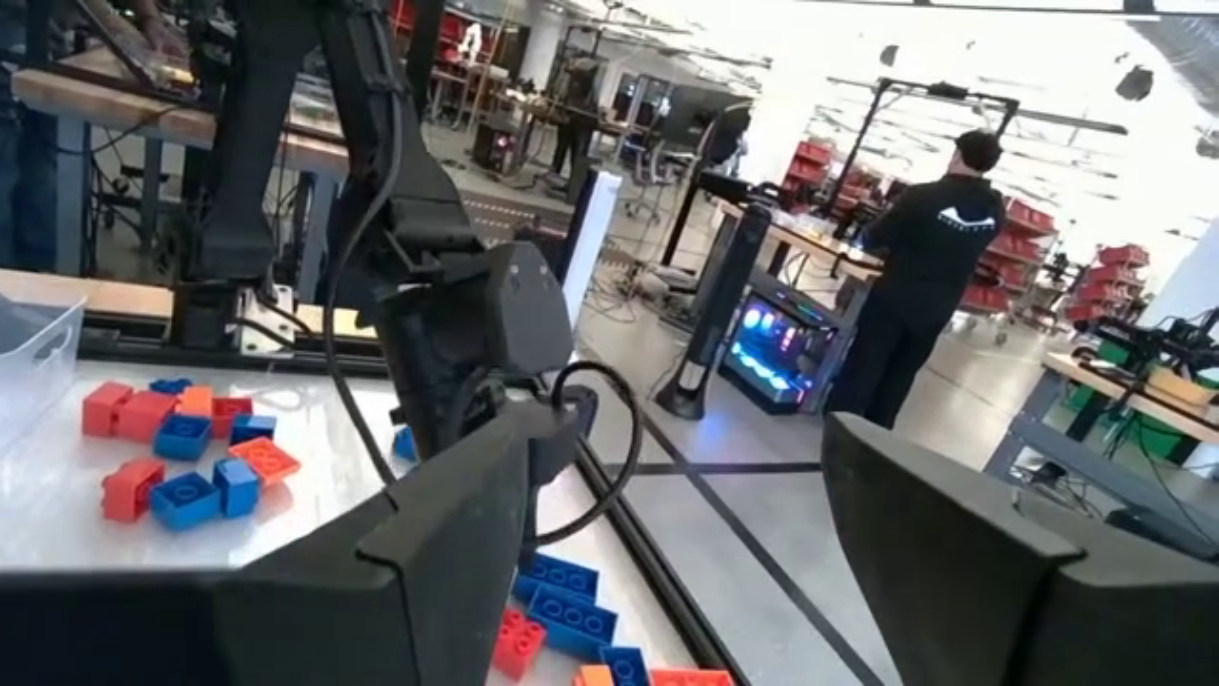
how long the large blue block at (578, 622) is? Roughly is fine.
0.07 m.

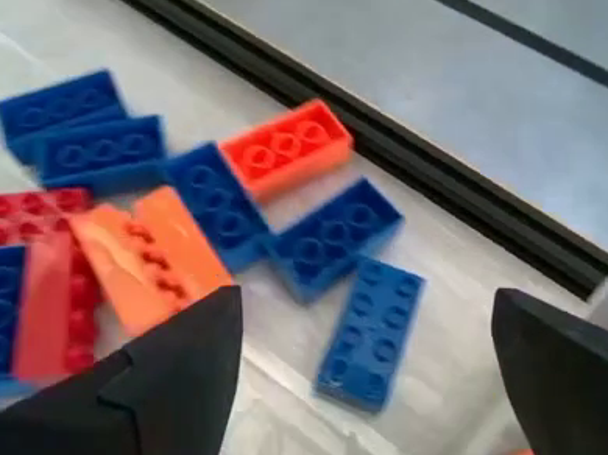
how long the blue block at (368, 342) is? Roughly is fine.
0.07 m.

